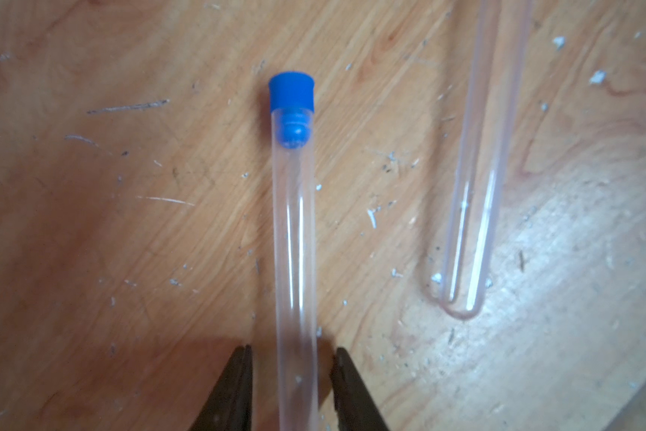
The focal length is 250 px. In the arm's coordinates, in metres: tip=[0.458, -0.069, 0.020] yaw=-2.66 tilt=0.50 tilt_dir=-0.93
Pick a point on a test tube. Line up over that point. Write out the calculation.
Test tube: pixel (505, 17)
Going straight down, the gripper lands at: (296, 358)
Error right in the image ≈ 0.078 m
Error up in the image ≈ 0.119 m
Image right, in the arm's axes = (cos(yaw), sin(yaw)) = (cos(-2.66), sin(-2.66)) = (-0.886, -0.463)
Image up, in the arm's axes = (-sin(yaw), cos(yaw)) = (0.463, -0.886)
Move = error right × image right + error up × image up = 0.078 × (-0.886, -0.463) + 0.119 × (0.463, -0.886) = (-0.014, -0.142) m
New position = tip + move = (0.458, -0.069) + (-0.014, -0.142) = (0.444, -0.211) m
Length of the move = √((-0.014)² + (-0.142)²) = 0.143 m
Already lined up (within 0.02 m)? 0.143 ≥ 0.02, so no
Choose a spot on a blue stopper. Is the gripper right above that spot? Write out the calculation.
Blue stopper: pixel (292, 85)
Going straight down, the gripper lands at: (296, 358)
Error right in the image ≈ 0.000 m
Error up in the image ≈ 0.091 m
Image right, in the arm's axes = (cos(yaw), sin(yaw)) = (cos(-2.66), sin(-2.66)) = (-0.886, -0.463)
Image up, in the arm's axes = (-sin(yaw), cos(yaw)) = (0.463, -0.886)
Move = error right × image right + error up × image up = 0.000 × (-0.886, -0.463) + 0.091 × (0.463, -0.886) = (0.042, -0.081) m
New position = tip + move = (0.458, -0.069) + (0.042, -0.081) = (0.500, -0.150) m
Length of the move = √(0.042² + (-0.081)²) = 0.091 m
Lined up (within 0.02 m)? 0.091 ≥ 0.02, so no
